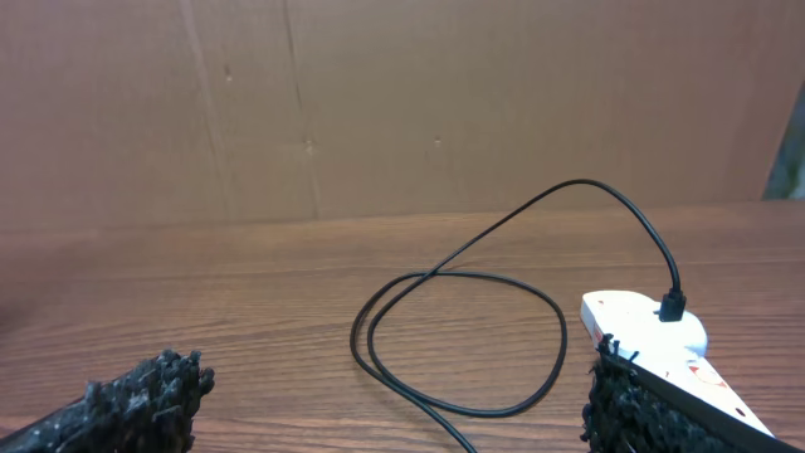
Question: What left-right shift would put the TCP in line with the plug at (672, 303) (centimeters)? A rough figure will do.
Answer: right: 19 cm

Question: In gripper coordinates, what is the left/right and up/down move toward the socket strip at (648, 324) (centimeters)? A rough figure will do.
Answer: right: 18 cm, down: 12 cm

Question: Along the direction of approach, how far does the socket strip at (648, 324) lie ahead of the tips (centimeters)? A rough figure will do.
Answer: 17 cm

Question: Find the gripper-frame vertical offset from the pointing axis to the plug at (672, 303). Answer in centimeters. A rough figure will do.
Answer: down: 10 cm

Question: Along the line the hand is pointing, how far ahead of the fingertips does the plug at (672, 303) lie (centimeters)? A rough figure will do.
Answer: 17 cm

